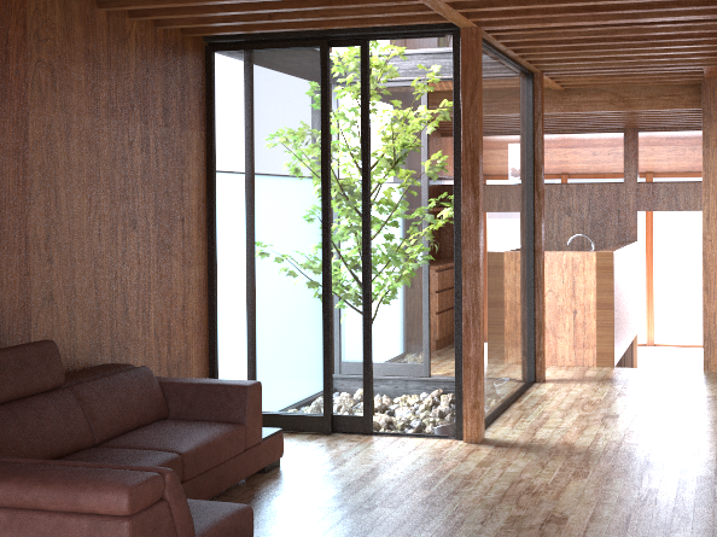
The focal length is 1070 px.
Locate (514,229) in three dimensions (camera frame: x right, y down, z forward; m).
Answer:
(1.07, -0.26, 7.25)

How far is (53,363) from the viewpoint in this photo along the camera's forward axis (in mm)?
4623

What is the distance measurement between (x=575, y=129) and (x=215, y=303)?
18.9 feet

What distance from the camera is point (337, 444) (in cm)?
598

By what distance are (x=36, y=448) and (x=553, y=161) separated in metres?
7.82

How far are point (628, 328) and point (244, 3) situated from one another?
568cm

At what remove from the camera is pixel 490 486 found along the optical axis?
5.01 meters

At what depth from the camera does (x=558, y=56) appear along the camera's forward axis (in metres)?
6.98

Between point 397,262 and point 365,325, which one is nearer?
point 365,325

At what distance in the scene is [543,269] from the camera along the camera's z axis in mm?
7903

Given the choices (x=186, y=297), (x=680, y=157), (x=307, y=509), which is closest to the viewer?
(x=307, y=509)

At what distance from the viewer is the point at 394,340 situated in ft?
27.1

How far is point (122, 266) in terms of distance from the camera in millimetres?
5557

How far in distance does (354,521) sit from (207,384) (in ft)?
3.66

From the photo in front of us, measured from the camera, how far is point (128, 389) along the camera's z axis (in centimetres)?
501

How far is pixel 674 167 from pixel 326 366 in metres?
5.88

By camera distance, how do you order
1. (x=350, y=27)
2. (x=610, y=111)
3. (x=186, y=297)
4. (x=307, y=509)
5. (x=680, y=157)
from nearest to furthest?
1. (x=307, y=509)
2. (x=350, y=27)
3. (x=186, y=297)
4. (x=610, y=111)
5. (x=680, y=157)

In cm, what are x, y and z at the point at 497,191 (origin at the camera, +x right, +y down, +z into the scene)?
(88, -49, 671)

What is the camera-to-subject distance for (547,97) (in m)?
9.01

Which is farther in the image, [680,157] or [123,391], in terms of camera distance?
[680,157]

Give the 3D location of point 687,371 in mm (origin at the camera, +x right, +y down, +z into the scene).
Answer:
(2586, 809, 8296)

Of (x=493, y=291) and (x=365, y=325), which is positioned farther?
(x=493, y=291)

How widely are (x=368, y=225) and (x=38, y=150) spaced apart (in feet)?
6.44
